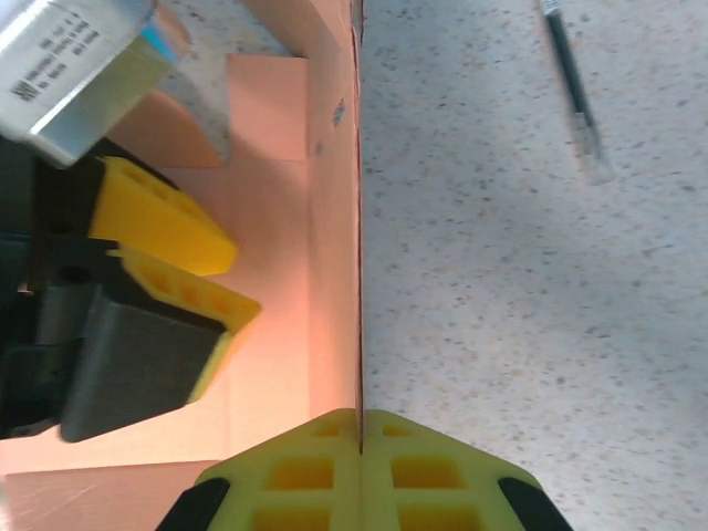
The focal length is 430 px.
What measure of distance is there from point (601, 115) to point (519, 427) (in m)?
0.172

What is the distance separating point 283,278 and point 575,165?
164 mm

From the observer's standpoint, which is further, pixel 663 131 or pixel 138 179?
pixel 663 131

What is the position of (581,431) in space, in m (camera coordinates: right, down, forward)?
(0.122, 0.087, 0.231)

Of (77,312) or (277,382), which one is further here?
(277,382)

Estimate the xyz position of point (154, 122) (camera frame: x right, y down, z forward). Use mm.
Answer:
(-86, -63, 184)

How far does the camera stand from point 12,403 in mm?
121

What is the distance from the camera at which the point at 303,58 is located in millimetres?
205

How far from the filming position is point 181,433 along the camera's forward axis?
203mm

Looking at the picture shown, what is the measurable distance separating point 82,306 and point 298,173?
0.394 ft

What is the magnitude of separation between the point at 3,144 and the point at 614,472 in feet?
0.990

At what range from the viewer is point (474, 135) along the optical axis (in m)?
0.220

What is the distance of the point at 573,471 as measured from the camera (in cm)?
23.1

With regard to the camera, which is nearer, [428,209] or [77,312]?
[77,312]

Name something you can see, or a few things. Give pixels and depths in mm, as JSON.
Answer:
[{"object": "thin dark pen", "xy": [572, 77], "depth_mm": 222}]

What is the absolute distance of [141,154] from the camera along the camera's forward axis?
7.54 inches

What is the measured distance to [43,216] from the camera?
14.2 cm

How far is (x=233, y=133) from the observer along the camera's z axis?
203mm
